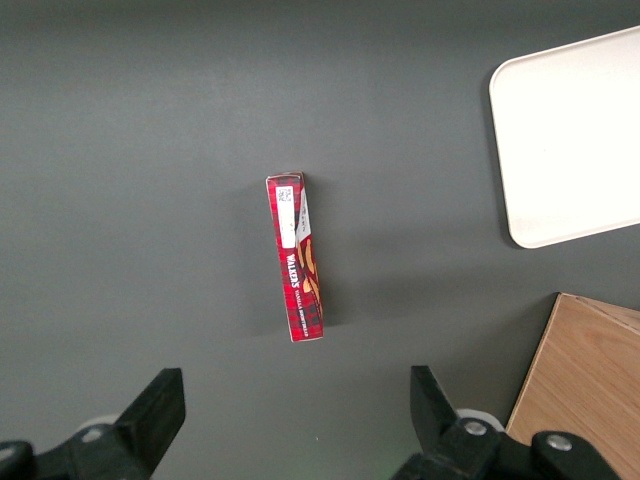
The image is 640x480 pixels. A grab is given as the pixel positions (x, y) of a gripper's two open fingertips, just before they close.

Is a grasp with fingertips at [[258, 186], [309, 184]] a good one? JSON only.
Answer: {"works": false, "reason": "off_balance"}

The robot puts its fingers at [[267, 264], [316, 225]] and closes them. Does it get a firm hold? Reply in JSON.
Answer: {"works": true}

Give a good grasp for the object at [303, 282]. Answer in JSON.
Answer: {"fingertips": [[268, 263], [317, 258]]}

